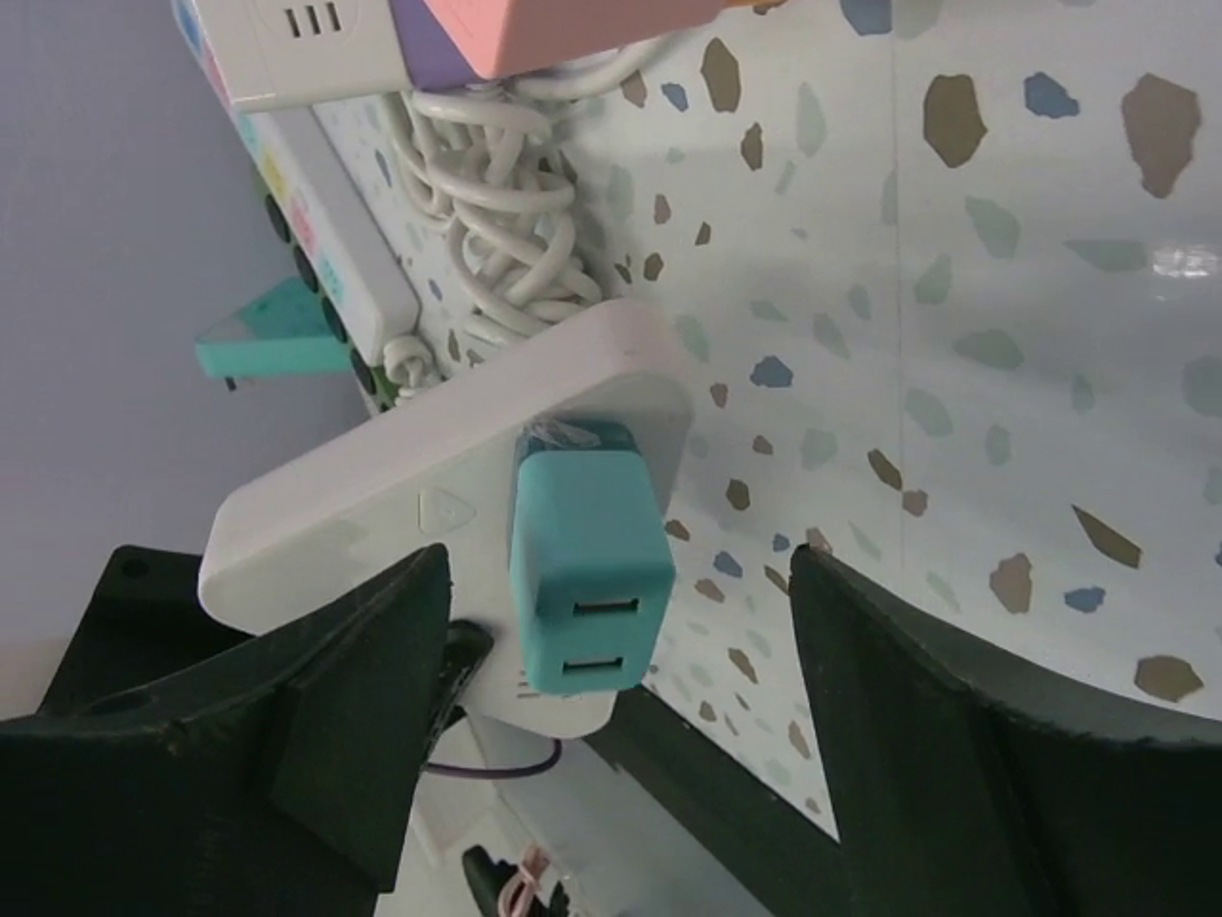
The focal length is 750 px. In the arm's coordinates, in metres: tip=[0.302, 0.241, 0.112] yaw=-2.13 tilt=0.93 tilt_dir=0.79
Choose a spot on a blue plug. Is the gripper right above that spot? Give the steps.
Blue plug: pixel (592, 564)
Going straight down, the gripper lands at: (619, 560)
Offset right in the picture: about 0.006 m (as if seen from straight overhead; perspective puts the point's pixel left of the landing spot)
Offset up in the picture: about 0.010 m
Picture right, in the arm's axes = (cos(yaw), sin(yaw)) = (cos(-2.13), sin(-2.13)) = (-0.531, -0.848)
Picture up, in the arm's axes = (-sin(yaw), cos(yaw)) = (0.848, -0.531)
Move = offset right * picture right + offset up * picture up = 0.006 * (-0.531, -0.848) + 0.010 * (0.848, -0.531) = (0.005, -0.010) m
Target = tip + move = (0.302, 0.241) + (0.005, -0.010) = (0.307, 0.231) m
Distance to move = sqrt(0.005^2 + (-0.010)^2) = 0.011 m
Lined up (within 0.02 m)? 0.011 < 0.02, so yes
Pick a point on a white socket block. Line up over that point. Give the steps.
White socket block: pixel (422, 476)
Going straight down, the gripper lands at: (619, 560)
Offset right in the picture: about -0.047 m
Offset up in the picture: about 0.000 m
Picture right, in the arm's axes = (cos(yaw), sin(yaw)) = (cos(-2.13), sin(-2.13)) = (-0.531, -0.848)
Picture up, in the arm's axes = (-sin(yaw), cos(yaw)) = (0.848, -0.531)
Move = offset right * picture right + offset up * picture up = -0.047 * (-0.531, -0.848) + 0.000 * (0.848, -0.531) = (0.025, 0.040) m
Target = tip + move = (0.302, 0.241) + (0.025, 0.040) = (0.327, 0.281) m
Distance to move = sqrt(0.025^2 + 0.040^2) = 0.047 m
Lined up already (within 0.02 m)? 0.047 >= 0.02, so no
